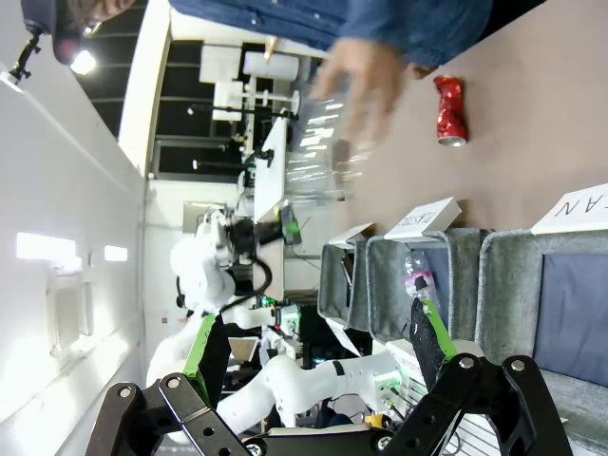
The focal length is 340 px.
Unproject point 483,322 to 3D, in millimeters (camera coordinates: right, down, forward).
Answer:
(232, 114, 397)

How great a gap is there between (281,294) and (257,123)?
11.440 ft

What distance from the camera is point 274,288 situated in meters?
2.103

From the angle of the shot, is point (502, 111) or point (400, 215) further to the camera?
point (400, 215)

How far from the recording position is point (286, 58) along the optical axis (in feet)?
13.483

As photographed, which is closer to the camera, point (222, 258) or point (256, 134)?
point (222, 258)

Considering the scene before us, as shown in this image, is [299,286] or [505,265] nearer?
[505,265]

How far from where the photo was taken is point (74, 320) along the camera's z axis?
2529 millimetres

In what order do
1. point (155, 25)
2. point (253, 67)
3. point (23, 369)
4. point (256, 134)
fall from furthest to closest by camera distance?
point (155, 25) > point (256, 134) > point (253, 67) > point (23, 369)

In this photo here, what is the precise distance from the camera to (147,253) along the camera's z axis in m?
5.469

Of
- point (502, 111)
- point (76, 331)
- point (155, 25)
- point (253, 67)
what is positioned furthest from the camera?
point (155, 25)

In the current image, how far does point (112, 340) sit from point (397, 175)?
389.6cm

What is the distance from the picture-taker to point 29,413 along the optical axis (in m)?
1.484

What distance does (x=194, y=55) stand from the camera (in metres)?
6.034

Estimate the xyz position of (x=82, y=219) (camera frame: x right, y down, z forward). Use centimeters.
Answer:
(-215.2, -13.9, 287.7)

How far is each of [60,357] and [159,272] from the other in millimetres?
3389

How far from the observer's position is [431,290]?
650 mm

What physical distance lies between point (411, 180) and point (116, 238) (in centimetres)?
424.9

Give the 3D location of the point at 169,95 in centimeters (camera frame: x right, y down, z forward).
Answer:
(-255.8, -263.8, 588.0)

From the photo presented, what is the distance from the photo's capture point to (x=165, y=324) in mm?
5353

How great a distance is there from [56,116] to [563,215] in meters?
3.036

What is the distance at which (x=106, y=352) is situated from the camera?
3205mm

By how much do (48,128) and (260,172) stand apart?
1723 millimetres
